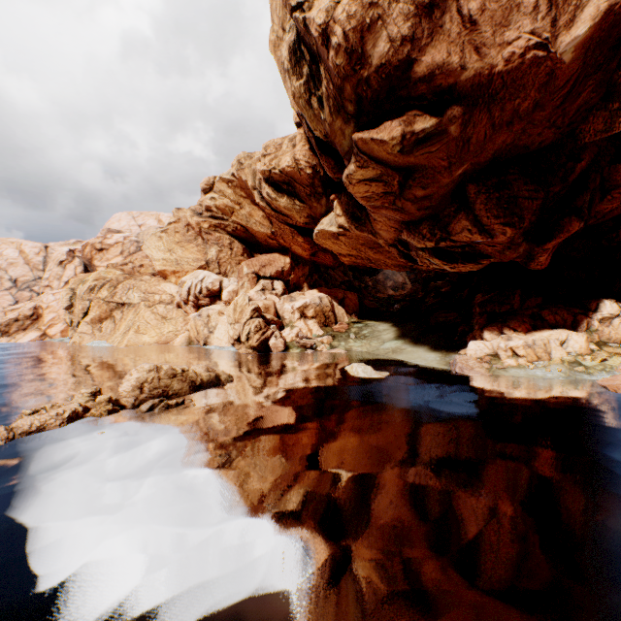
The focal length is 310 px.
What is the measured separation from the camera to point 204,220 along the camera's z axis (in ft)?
201

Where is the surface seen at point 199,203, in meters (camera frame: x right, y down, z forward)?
(-22.71, -21.92, 63.47)

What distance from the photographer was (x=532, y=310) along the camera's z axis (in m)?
33.9

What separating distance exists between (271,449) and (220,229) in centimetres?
5400

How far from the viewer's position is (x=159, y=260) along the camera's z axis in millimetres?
68062

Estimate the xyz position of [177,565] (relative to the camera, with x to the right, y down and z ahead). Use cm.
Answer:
(-360, 687, 838)

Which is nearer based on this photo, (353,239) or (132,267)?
(353,239)

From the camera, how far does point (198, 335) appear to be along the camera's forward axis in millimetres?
52125

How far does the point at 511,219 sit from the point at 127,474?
1268 inches

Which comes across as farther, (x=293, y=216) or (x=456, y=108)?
(x=293, y=216)

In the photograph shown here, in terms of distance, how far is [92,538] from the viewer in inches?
370

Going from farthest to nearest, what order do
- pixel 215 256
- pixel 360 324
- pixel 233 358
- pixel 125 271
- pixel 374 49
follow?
pixel 125 271 → pixel 215 256 → pixel 360 324 → pixel 233 358 → pixel 374 49

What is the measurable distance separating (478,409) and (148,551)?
60.9 ft

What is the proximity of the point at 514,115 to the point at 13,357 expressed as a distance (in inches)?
2505

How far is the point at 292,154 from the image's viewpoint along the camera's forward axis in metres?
41.5

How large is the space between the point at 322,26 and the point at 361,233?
21.8m

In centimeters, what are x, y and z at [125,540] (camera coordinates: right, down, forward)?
(-552, 688, 927)

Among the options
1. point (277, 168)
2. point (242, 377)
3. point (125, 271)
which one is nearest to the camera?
point (242, 377)

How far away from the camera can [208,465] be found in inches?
534

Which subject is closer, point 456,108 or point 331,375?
point 456,108

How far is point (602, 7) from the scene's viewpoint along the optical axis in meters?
16.8

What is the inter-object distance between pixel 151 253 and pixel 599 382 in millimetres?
75511

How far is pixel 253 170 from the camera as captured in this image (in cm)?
5041
